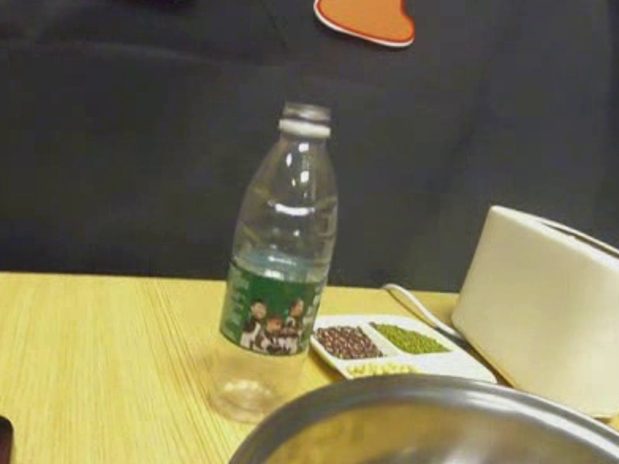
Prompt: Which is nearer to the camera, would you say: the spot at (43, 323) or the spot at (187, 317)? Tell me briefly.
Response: It looks like the spot at (43, 323) is nearer.

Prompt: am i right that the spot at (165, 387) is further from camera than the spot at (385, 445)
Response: Yes

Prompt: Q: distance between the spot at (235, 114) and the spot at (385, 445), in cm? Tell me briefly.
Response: They're about 47.6 cm apart.

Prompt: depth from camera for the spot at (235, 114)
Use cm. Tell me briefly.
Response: Maybe 61.1 cm.

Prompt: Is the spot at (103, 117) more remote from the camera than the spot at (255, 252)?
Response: Yes

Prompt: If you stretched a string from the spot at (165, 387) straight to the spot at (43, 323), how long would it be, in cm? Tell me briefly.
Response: Straight line: 13.9 cm.

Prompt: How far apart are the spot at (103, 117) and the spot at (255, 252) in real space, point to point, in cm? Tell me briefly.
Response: That's roughly 40.1 cm.

